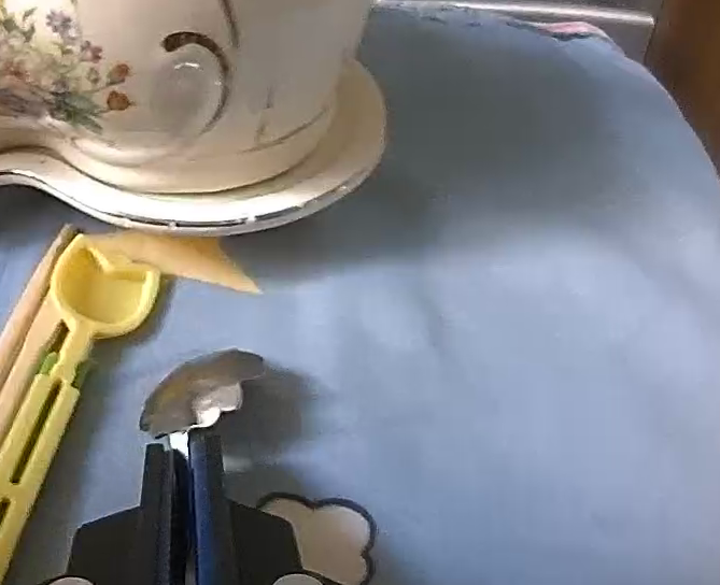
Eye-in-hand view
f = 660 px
Question: Please give distance of the point at (385, 25) from the point at (578, 190).
A. 20 mm B. 96 mm C. 9 mm D. 44 mm
Answer: B

Question: For this image, is the point at (385, 25) less than 100 mm away from the camera?
A. Yes B. No
Answer: B

Question: Distance of the point at (410, 500) from the lens?
A. 131 mm B. 219 mm
Answer: A

Question: What depth does the camera see the point at (578, 190) at?
A. 199 mm B. 702 mm C. 303 mm D. 461 mm
Answer: A

Question: What is the true 3D distance from the point at (291, 438) to the point at (106, 20)?
A. 127 mm B. 90 mm
Answer: B

Question: Let me know whether the point at (291, 438) is farther from the camera than 60 mm.
A. Yes B. No
Answer: A

Question: need distance the point at (413, 275) to the point at (410, 500)
A. 16 mm B. 60 mm C. 31 mm
Answer: B

